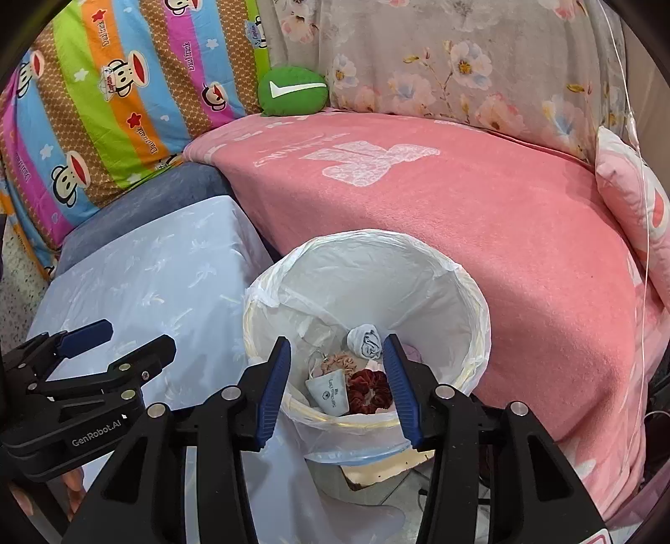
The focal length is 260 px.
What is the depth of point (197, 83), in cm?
75.2
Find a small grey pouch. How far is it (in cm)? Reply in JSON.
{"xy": [329, 391], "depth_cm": 34.4}
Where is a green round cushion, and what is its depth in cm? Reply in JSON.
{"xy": [293, 90], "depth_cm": 98.6}
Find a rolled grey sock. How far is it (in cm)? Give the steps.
Location: (364, 341)
Edge pixels: (357, 326), (372, 359)
Span in pixels = sqrt((372 - 357)^2 + (359 - 326)^2) = 36 px
True span: about 6.0 cm
Depth = focal length * true span / span in pixels = 260 * 6.0 / 36 = 43.3 cm
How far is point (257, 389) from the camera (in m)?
0.08
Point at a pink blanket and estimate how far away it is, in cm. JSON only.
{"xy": [440, 201], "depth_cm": 34.6}
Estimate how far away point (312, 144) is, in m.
0.60
